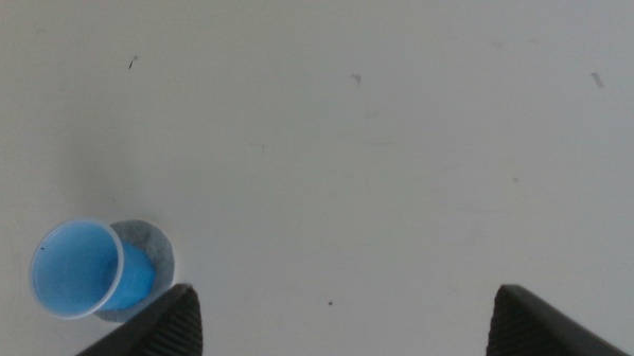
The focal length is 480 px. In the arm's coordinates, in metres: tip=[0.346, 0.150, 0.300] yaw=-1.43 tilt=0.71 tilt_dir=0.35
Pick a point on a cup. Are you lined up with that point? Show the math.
Cup: pixel (82, 268)
Going straight down, the gripper lands at: (391, 346)
Gap right in the picture ≈ -0.240 m
Gap up in the picture ≈ 0.056 m
Picture right, in the arm's axes = (cos(yaw), sin(yaw)) = (cos(-1.43), sin(-1.43)) = (0.140, -0.990)
Picture up, in the arm's axes = (-sin(yaw), cos(yaw)) = (0.990, 0.140)
Move = gap right * picture right + gap up * picture up = -0.240 * (0.140, -0.990) + 0.056 * (0.990, 0.140) = (0.022, 0.245) m
New position = tip + move = (0.346, 0.150) + (0.022, 0.245) = (0.368, 0.395) m
Distance to move = sqrt(0.022^2 + 0.245^2) = 0.246 m
Lined up (within 0.02 m)? 0.246 >= 0.02, so no
